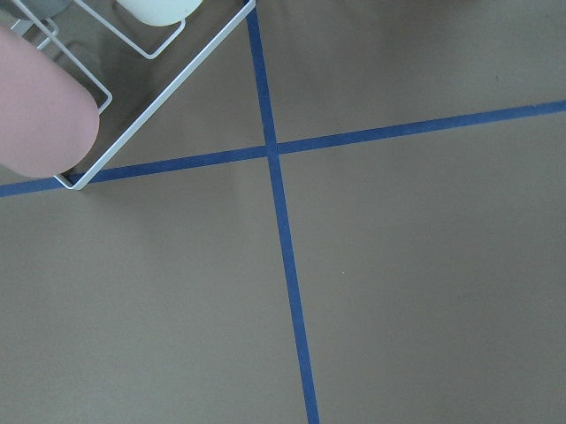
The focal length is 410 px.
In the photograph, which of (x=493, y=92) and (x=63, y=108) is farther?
(x=493, y=92)

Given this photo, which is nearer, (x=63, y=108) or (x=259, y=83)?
(x=63, y=108)

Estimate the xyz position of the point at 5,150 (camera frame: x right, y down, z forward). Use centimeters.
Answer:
(-17.0, -3.9, 25.0)

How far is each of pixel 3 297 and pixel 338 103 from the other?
0.334 m

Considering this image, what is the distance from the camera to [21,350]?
354 millimetres

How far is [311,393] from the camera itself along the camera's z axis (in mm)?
359

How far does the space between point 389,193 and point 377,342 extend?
13.1 centimetres

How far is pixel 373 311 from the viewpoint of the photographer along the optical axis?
1.178ft

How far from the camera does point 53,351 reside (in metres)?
0.354

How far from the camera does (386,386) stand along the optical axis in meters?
0.360

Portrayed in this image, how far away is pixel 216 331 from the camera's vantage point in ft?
1.170

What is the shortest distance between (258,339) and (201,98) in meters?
0.215

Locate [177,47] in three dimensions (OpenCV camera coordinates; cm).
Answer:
(-9.1, -14.4, 35.4)

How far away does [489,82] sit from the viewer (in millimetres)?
359

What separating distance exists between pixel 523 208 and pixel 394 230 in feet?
0.380

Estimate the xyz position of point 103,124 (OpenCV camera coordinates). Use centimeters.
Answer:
(-15.5, -7.8, 35.3)

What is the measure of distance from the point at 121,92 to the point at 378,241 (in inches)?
10.09

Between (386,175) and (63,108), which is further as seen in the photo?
(386,175)

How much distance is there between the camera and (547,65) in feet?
1.181

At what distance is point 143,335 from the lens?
0.356m

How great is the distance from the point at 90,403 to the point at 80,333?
2.42 inches
